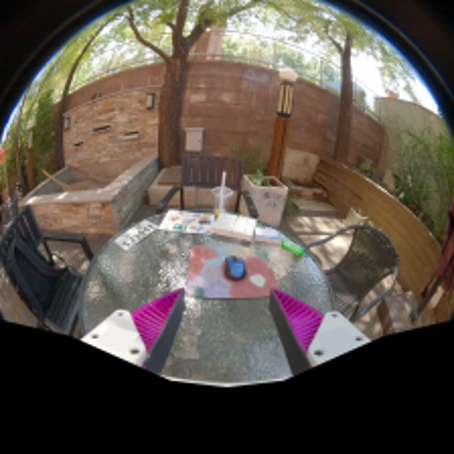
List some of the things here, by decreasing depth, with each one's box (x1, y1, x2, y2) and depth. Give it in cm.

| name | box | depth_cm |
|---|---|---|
| square planter pot | [239, 174, 288, 227] | 191.5 |
| wooden lamp post | [266, 69, 298, 178] | 163.0 |
| metal patio chair | [156, 154, 259, 219] | 129.5 |
| metal patio chair | [306, 225, 399, 322] | 76.8 |
| colorful paper sheet | [160, 211, 215, 233] | 71.2 |
| clear plastic cup | [213, 186, 233, 217] | 71.0 |
| open book | [213, 213, 257, 241] | 67.9 |
| black and white card | [116, 221, 156, 251] | 62.4 |
| green plastic object | [282, 239, 304, 255] | 61.7 |
| colorful mouse pad | [186, 245, 278, 298] | 50.8 |
| blue computer mouse | [225, 255, 245, 280] | 49.4 |

